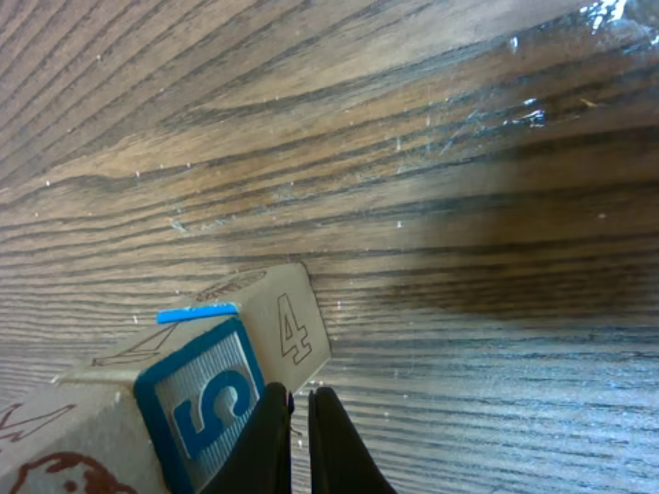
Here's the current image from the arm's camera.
Q: Range to pixel (534, 142)?
A: roughly 8.9 centimetres
Q: What depth would a depth sensor at the camera report for pixel (433, 398)?
A: roughly 11.7 centimetres
Q: Where along the depth axis is the table near (536, 163), counting from the camera?
A: roughly 9.0 centimetres
Q: depth from camera for the tower near (220, 391)
A: roughly 9.0 centimetres
Q: Checking: how far is pixel (128, 287) from my camera right now?
A: roughly 16.6 centimetres
Q: Which is farther away in this picture, pixel (246, 154) or pixel (622, 89)?
A: pixel (246, 154)
